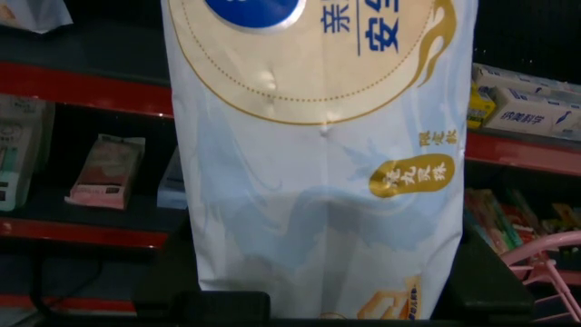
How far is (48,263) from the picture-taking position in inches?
36.10

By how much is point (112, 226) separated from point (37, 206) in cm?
16.9

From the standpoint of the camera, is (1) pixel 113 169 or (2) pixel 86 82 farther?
(1) pixel 113 169

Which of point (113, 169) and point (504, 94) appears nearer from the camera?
point (504, 94)

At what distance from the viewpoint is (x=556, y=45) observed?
0.668m

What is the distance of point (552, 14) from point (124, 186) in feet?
3.376

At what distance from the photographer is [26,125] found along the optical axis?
663 millimetres

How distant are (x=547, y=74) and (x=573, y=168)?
1.192 ft

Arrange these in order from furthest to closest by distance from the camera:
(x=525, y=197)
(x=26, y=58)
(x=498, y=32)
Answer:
(x=525, y=197), (x=498, y=32), (x=26, y=58)

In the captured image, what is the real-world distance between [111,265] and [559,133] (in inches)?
46.47

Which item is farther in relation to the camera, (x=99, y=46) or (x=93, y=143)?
(x=93, y=143)

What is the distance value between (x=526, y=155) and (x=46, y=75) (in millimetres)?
689

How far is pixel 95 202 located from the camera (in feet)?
2.234

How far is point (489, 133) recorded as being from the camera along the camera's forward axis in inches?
17.36

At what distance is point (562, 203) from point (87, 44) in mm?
1368

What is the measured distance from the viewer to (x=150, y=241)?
693 millimetres

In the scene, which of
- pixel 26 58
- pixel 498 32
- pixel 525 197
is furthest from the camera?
pixel 525 197

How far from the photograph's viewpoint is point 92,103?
15.10 inches

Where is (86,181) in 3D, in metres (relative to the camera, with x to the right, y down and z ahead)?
(-0.476, 0.044, 0.696)

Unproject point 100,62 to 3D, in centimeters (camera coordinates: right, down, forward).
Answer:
(-24.5, -13.2, 38.5)

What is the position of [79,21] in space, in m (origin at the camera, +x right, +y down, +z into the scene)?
(-0.320, -0.217, 0.451)

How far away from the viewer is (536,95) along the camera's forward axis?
0.442 meters

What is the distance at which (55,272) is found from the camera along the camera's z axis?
2.981 ft
